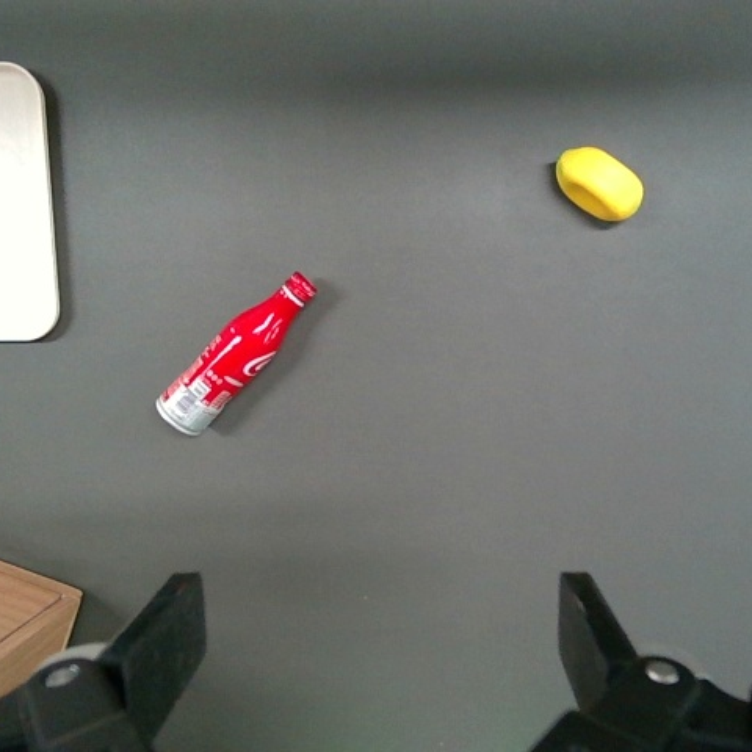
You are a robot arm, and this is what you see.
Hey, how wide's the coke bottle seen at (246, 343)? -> Roughly 2.0 inches
